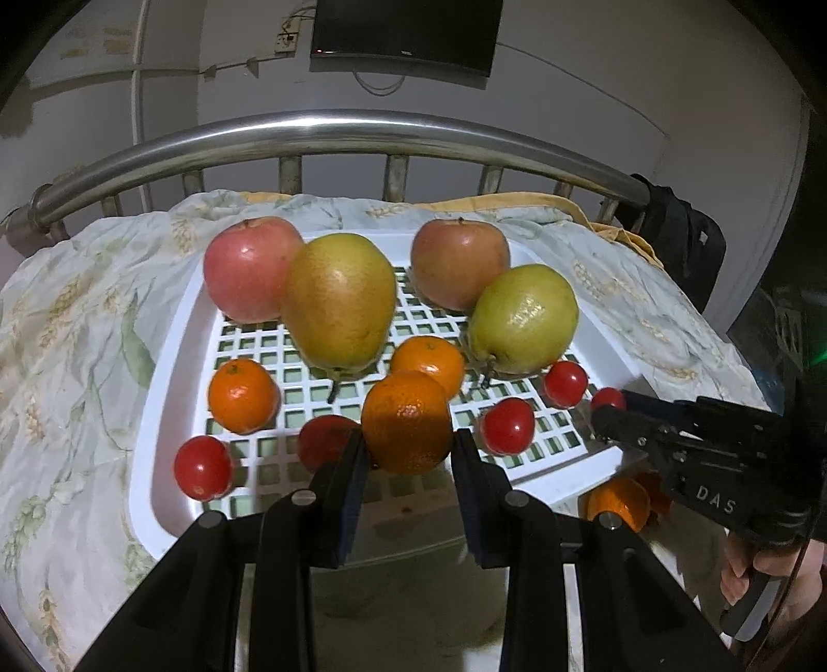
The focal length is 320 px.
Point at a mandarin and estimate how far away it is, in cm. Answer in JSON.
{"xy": [406, 422], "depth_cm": 10.0}
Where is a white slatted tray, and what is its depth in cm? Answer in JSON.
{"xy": [164, 363], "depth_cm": 14.2}
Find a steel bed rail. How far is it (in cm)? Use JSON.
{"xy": [361, 126], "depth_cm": 30.5}
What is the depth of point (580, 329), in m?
0.240
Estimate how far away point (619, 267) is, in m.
0.356
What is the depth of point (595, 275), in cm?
34.8
